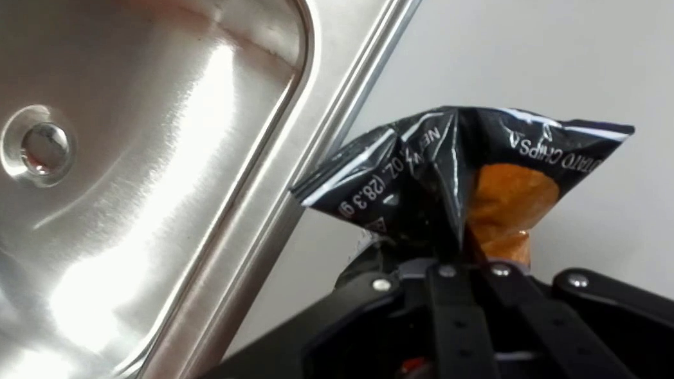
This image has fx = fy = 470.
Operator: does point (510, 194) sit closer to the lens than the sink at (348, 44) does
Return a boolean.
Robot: True
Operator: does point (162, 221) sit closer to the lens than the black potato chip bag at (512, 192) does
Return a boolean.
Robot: False
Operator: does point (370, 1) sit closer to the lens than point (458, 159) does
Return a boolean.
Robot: False
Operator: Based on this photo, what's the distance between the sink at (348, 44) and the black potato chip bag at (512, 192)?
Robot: 12.6 centimeters
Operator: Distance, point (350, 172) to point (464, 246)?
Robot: 4.2 centimeters
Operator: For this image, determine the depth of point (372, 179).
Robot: 14.3 centimeters
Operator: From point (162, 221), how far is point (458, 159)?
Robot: 27.6 centimeters
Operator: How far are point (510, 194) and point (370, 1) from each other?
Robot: 13.6 centimeters
